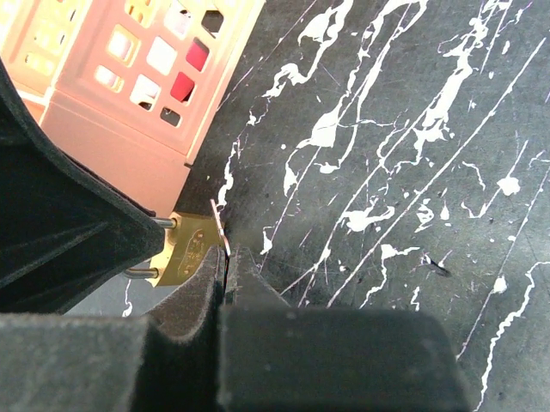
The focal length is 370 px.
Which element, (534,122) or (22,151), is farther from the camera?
(534,122)

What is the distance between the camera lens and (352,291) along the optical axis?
0.16 m

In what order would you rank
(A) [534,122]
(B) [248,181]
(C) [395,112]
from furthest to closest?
(B) [248,181]
(C) [395,112]
(A) [534,122]

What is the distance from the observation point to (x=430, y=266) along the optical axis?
0.15 m

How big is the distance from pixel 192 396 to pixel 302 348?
0.03 m

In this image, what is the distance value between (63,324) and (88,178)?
91 mm

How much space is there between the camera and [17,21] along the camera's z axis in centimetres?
19.5

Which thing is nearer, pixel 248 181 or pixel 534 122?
pixel 534 122

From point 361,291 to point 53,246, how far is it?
0.380 feet

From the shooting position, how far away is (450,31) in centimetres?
16.6

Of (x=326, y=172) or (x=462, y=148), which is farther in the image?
(x=326, y=172)

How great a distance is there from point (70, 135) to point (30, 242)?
0.227 feet

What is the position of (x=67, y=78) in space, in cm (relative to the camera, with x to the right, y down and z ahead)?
(-8.8, -5.4, 15.1)

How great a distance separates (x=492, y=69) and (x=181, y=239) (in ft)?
0.49

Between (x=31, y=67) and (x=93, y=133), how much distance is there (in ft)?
0.28

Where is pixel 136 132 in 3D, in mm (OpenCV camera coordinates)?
(-71, -37, 185)

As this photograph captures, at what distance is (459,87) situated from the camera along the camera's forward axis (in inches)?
6.21

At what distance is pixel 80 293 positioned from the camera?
0.415ft

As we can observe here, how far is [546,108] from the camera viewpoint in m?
0.14

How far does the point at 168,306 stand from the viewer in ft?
0.27

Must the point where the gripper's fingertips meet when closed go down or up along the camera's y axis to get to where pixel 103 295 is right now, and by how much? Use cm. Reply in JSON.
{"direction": "down", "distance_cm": 3.9}

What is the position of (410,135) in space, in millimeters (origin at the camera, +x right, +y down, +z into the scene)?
(57, -30, 163)

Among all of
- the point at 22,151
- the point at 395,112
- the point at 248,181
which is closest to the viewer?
the point at 22,151

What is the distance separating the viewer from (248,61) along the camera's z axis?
0.22m

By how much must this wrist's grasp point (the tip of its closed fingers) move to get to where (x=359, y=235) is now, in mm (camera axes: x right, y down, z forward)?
(54, -6, 14)

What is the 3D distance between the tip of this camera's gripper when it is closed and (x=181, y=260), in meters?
0.04

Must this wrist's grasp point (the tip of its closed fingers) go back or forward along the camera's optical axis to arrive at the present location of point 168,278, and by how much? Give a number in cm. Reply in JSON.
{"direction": "forward", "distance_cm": 2.7}
